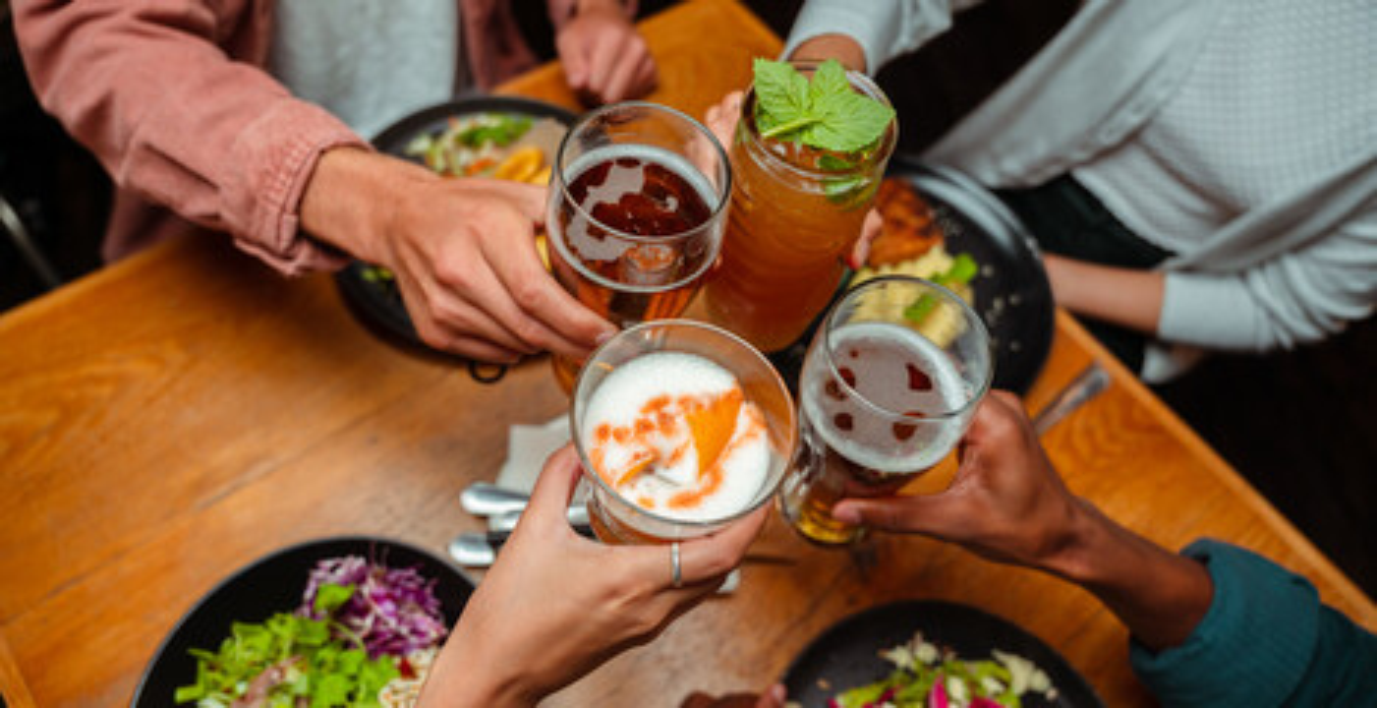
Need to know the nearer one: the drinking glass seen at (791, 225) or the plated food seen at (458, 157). The nearer one is the drinking glass.
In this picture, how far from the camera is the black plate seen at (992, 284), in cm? It's roughly 68.5 cm from the lens.
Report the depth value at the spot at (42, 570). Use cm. About 54.2 cm.
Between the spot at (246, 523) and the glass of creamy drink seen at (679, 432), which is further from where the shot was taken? The more distant is the spot at (246, 523).
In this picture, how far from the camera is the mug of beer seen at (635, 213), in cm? It's roughly 48.3 cm from the lens.
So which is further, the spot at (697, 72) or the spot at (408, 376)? The spot at (697, 72).
